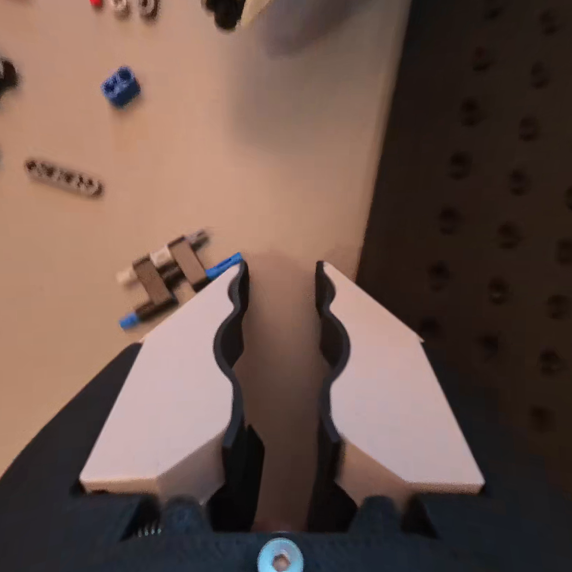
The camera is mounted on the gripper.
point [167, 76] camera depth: 16.5 centimeters
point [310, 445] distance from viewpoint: 15.1 centimeters
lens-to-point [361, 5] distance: 17.2 centimeters
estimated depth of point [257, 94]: 16.6 centimeters
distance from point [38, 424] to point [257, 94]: 16.6 centimeters
